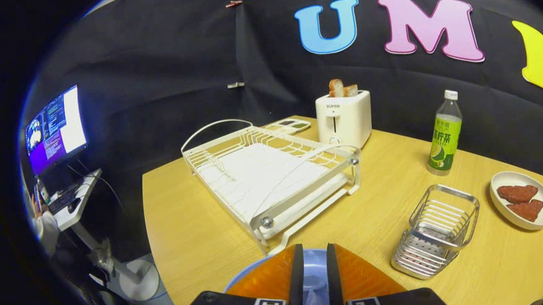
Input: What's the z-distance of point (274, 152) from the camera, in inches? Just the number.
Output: 23.1
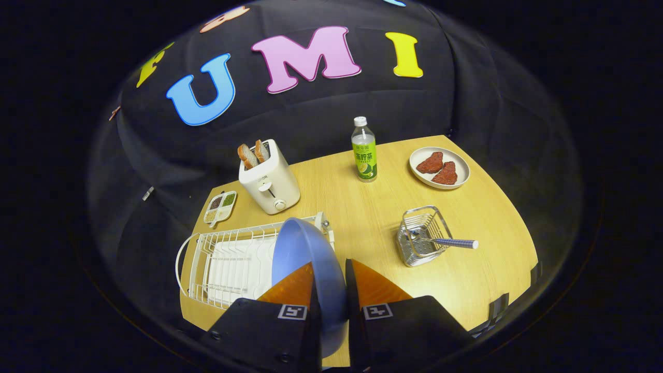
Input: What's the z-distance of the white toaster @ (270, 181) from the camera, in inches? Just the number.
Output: 15.9
